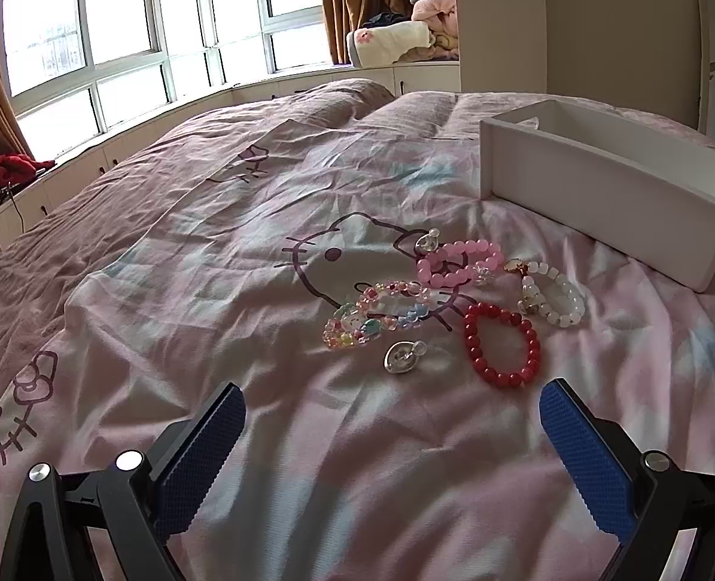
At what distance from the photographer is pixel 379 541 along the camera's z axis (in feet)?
0.488

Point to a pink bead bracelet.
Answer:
[461, 262]

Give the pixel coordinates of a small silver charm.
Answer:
(404,357)

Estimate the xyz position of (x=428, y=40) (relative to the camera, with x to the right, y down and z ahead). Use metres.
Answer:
(0.336, -1.285, 1.547)

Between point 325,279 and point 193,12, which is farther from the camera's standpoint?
point 193,12

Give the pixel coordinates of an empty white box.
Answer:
(607,189)

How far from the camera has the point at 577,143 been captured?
282 mm

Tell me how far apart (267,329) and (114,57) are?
102.92 inches

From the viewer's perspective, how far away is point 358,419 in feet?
0.668

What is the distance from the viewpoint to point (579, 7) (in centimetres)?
99.1

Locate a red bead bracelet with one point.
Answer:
(501,345)

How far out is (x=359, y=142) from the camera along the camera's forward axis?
54.0 centimetres

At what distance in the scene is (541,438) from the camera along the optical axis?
0.195 m

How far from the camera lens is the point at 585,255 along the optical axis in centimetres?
31.2

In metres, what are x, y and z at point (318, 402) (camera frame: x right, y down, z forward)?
(-0.024, 0.068, 0.218)

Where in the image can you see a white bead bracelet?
[554,292]

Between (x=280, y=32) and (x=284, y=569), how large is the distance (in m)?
3.020

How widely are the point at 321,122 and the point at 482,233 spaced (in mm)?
450

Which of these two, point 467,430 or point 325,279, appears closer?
point 467,430

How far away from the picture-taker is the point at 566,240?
32.7 centimetres

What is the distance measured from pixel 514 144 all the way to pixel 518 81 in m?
1.278

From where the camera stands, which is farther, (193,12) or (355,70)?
(193,12)

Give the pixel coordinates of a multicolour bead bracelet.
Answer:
[377, 315]
